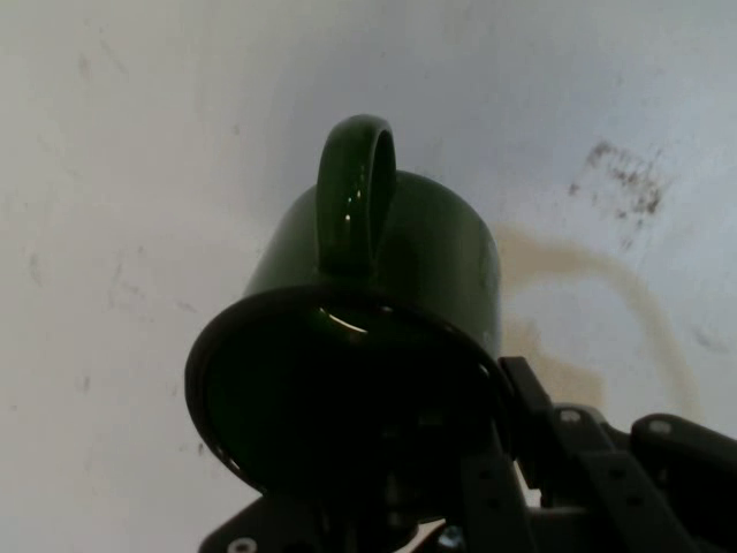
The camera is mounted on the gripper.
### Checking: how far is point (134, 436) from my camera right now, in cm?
Close to 33.1 cm.

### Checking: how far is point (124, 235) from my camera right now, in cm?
Close to 32.6 cm.

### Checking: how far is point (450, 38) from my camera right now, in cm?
Close to 29.0 cm.

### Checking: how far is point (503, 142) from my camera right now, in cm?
Close to 28.8 cm.

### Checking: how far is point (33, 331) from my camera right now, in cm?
Close to 33.9 cm.

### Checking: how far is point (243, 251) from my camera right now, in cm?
Close to 31.4 cm.

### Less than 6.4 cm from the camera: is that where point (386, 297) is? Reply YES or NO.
NO

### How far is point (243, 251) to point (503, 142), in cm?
Estimated: 12.3 cm.

